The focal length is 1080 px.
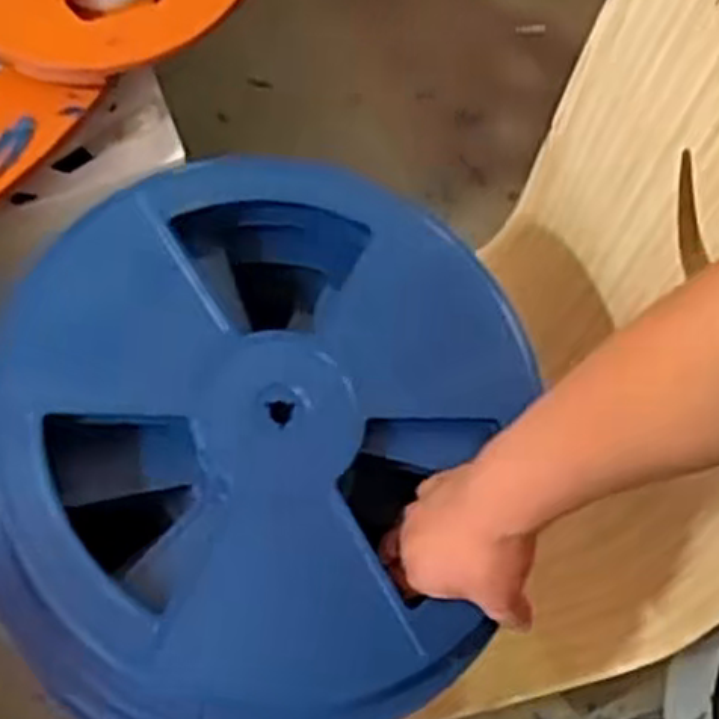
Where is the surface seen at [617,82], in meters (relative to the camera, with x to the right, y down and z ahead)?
(0.162, -0.175, 0.703)

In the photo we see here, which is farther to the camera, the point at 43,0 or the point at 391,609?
the point at 43,0

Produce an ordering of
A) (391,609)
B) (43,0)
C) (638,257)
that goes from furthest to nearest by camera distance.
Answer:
(43,0) > (638,257) > (391,609)

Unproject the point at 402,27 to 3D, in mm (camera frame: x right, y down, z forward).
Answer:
(54, -432, 1430)

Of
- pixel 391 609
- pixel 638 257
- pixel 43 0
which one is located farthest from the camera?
pixel 43 0

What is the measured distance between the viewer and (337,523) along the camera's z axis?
0.598 metres

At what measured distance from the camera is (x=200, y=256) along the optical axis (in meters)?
0.658

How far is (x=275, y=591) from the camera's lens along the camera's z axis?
58.1cm

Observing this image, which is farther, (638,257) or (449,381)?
(638,257)

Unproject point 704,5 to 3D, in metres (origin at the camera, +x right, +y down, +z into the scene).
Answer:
(0.190, -0.196, 0.619)

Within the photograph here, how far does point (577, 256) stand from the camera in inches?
31.70

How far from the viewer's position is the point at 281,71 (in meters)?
1.442

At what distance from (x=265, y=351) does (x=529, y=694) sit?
0.348 m

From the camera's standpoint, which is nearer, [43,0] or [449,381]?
[449,381]

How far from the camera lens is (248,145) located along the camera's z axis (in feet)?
4.845

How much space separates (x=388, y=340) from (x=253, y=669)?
8.15 inches

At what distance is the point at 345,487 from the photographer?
61.0cm

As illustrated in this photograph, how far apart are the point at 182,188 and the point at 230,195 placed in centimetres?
2.9

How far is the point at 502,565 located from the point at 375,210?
0.766 ft

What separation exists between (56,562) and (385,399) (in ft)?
0.691

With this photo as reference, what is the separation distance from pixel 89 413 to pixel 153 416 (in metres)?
0.035

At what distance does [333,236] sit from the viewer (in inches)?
26.73

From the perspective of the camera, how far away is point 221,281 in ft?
2.153
